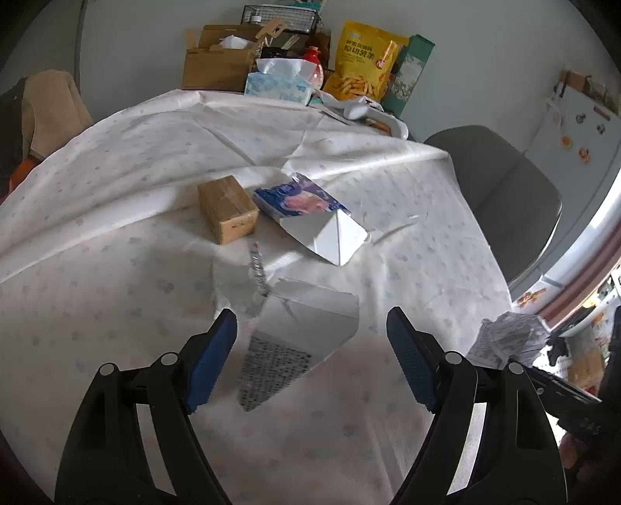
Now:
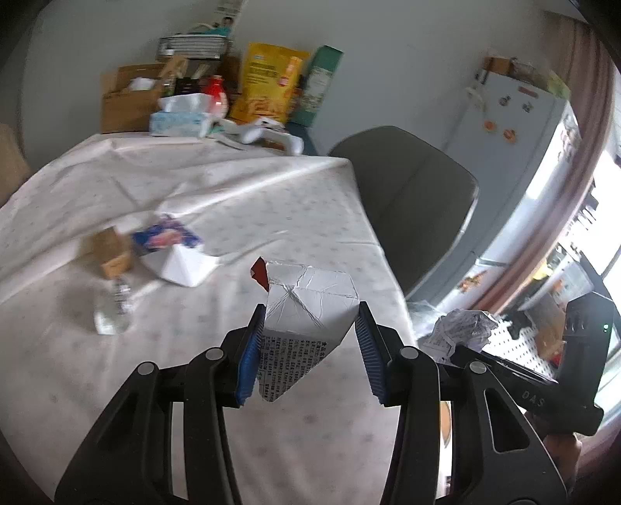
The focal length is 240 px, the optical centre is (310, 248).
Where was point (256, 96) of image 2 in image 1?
[351, 74]
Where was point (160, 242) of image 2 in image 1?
[299, 205]
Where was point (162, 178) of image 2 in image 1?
[273, 137]
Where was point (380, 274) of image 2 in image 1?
[497, 275]
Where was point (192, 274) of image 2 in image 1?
[343, 249]
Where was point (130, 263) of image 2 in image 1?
[253, 226]
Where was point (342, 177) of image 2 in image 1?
[446, 170]
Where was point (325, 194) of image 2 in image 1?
[438, 185]
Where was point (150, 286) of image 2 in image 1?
[286, 258]
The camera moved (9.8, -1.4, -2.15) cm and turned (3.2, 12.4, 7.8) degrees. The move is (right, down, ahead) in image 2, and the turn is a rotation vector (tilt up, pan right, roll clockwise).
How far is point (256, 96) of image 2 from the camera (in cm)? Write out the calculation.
In image 1: (351, 74)
Lens distortion: too large to triangulate
Depth by eye ≈ 63.6 cm
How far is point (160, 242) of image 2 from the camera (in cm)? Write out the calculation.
In image 1: (299, 205)
Lens distortion: too large to triangulate
Depth by eye ≈ 20.8 cm
